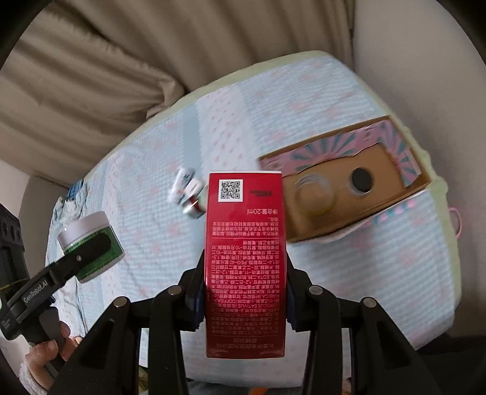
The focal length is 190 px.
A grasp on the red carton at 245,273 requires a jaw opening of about 3.8 cm.
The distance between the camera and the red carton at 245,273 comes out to 8.2 cm.
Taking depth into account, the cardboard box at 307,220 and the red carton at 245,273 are 32.1 cm apart.
